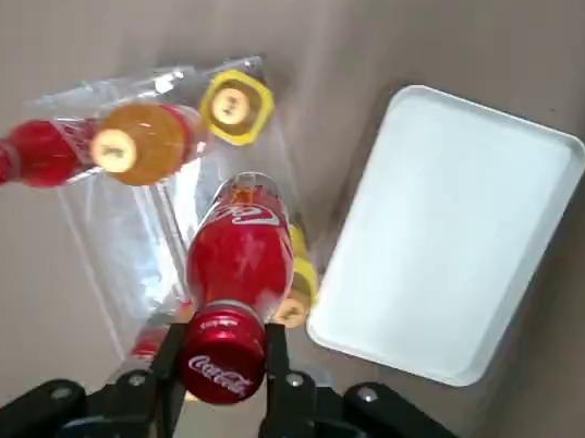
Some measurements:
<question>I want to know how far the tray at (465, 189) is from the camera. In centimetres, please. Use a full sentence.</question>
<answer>The tray at (465, 189) appears at a camera distance of 55.9 centimetres.</answer>
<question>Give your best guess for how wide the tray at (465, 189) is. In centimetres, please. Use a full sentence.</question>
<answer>The tray at (465, 189) measures 26.9 centimetres across.</answer>
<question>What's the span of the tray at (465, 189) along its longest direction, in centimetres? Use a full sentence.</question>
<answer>The longest side of the tray at (465, 189) is approximately 38.0 centimetres.</answer>
